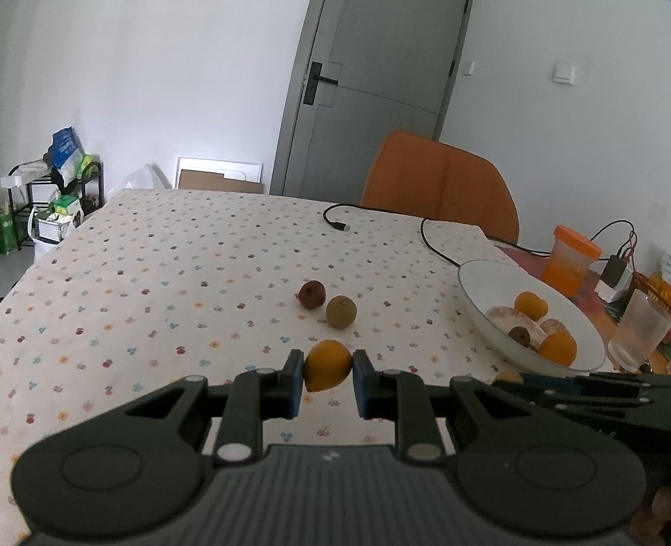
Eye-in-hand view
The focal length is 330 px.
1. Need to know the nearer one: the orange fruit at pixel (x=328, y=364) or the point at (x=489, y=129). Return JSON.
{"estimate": "orange fruit at pixel (x=328, y=364)"}
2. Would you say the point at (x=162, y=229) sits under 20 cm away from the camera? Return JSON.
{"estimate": false}
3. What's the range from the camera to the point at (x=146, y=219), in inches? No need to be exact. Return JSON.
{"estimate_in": 15}
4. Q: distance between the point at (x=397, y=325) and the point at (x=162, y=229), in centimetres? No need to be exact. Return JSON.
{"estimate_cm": 30}
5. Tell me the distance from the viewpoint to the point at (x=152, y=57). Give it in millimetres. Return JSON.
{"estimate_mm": 1184}
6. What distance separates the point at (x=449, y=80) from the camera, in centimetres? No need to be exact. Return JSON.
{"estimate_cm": 153}
